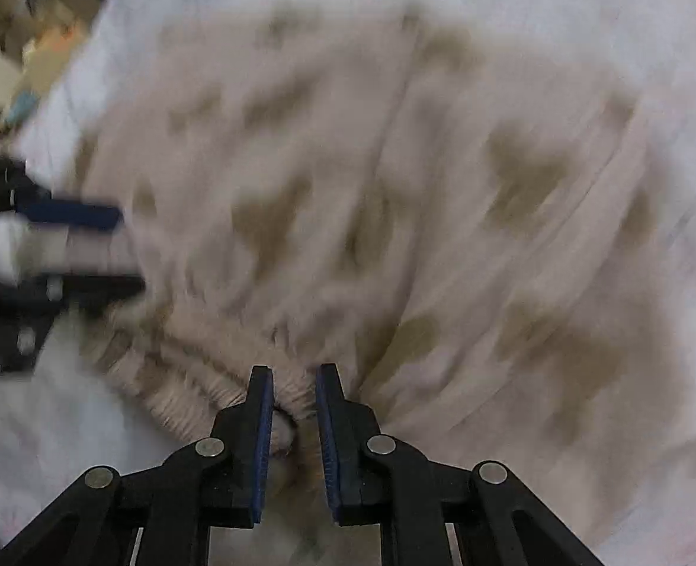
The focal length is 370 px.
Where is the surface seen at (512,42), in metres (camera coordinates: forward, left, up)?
(0.156, -0.098, 0.131)

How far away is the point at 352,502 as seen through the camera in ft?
0.21

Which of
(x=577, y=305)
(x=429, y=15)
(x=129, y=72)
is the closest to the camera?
(x=577, y=305)

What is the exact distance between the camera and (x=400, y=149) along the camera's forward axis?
0.492ft

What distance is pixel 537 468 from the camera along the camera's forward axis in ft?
0.34

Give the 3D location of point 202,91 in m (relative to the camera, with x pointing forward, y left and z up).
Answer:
(0.190, 0.085, 0.119)

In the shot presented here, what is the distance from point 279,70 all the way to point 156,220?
109mm

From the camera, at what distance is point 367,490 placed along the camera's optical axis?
0.07 metres

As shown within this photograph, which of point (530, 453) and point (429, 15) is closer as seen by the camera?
point (530, 453)

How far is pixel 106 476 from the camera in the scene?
55 millimetres

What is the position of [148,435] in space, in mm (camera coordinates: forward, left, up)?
(141, 91, -72)

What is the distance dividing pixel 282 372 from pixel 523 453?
8.9cm

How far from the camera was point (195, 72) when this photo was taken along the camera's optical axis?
199mm

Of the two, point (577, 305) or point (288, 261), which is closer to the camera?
point (577, 305)

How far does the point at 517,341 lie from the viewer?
109 millimetres

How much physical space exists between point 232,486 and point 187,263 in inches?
4.39

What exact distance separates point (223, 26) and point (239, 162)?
14.4 centimetres

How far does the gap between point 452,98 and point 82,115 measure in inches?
11.05

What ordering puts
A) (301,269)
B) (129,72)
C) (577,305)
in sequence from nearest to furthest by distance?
(577,305)
(301,269)
(129,72)

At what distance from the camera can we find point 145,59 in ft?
0.73

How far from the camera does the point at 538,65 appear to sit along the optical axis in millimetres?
149

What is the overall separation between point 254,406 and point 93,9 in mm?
888
